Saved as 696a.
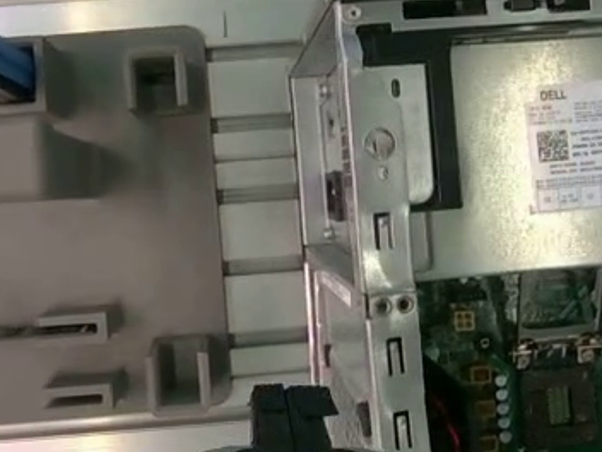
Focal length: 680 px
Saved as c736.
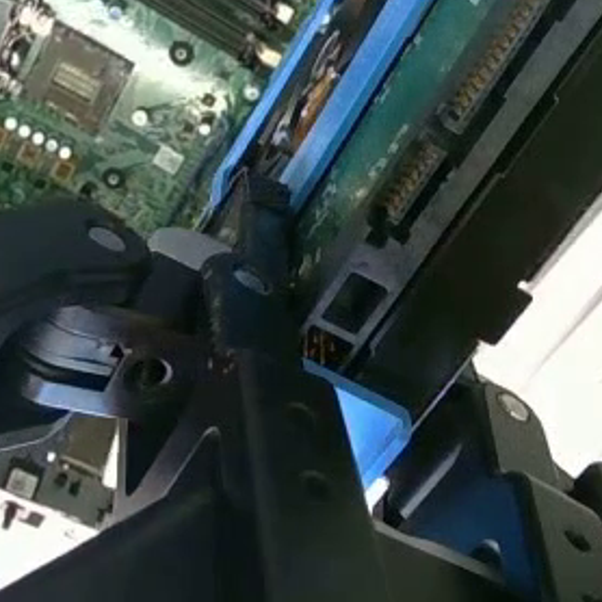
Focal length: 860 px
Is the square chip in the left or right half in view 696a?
right
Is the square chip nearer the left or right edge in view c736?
left
